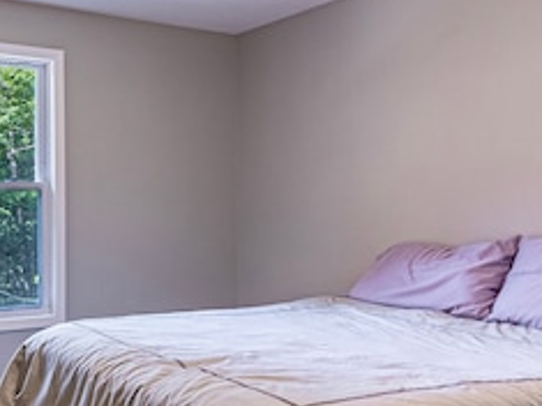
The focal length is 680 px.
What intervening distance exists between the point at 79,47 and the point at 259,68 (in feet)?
3.96

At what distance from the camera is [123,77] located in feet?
13.1

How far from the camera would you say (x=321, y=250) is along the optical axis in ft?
13.4

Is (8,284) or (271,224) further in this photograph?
(271,224)

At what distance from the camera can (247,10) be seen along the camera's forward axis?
13.4ft

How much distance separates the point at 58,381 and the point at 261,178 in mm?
2458

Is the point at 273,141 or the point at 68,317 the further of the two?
the point at 273,141

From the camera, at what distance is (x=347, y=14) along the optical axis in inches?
157

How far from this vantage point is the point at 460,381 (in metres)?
1.90

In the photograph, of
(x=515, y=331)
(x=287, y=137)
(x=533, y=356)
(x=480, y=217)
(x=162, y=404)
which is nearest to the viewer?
(x=162, y=404)

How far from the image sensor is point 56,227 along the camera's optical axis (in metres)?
3.64

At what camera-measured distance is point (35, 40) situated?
3.58 metres

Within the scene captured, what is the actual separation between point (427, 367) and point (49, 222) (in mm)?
2314

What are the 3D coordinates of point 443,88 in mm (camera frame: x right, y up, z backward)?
(759, 529, -3553)

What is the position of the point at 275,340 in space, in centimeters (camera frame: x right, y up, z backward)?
(0, -47, -238)

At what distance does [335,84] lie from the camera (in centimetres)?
402

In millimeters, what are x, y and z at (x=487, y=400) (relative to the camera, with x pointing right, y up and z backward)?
(488, -473, -1783)

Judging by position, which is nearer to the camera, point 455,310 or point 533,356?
point 533,356

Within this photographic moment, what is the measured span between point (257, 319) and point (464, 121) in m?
1.40

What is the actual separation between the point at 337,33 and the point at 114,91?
1.28 m

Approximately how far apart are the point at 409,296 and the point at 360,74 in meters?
1.29

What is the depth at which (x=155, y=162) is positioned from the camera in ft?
13.6

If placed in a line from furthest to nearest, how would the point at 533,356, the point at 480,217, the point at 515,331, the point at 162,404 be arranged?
the point at 480,217 → the point at 515,331 → the point at 533,356 → the point at 162,404
